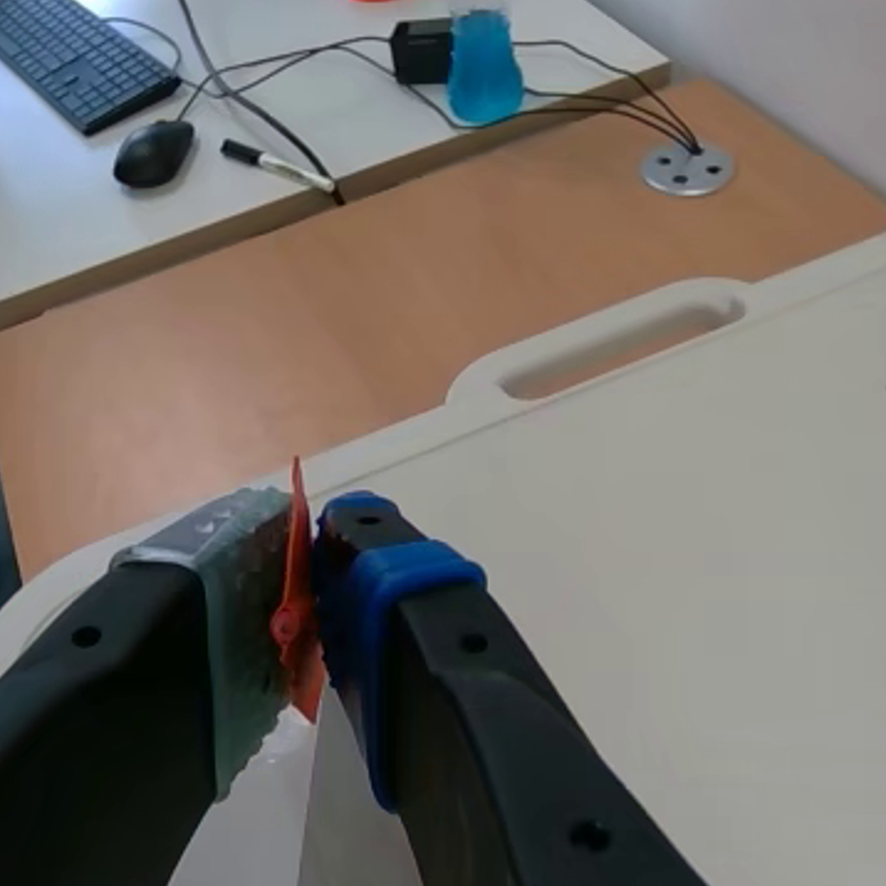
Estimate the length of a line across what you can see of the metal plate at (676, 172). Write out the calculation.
Actual size ≈ 7.3 cm
Opposite edges: (642, 167), (733, 172)
Size in pixels = √((733 − 642)² + (172 − 167)²) = 91 px
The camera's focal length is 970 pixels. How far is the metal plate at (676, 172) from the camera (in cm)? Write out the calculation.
Depth = focal length × actual size / size in pixels = 970 × 7.3 / 91 = 77.8 cm
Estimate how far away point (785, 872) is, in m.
0.25
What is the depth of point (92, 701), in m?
0.08
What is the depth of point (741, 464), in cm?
33.0
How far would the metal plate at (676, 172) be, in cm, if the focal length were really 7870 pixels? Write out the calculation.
Depth = focal length × actual size / size in pixels = 7870 × 7.3 / 91 = 631.3 cm
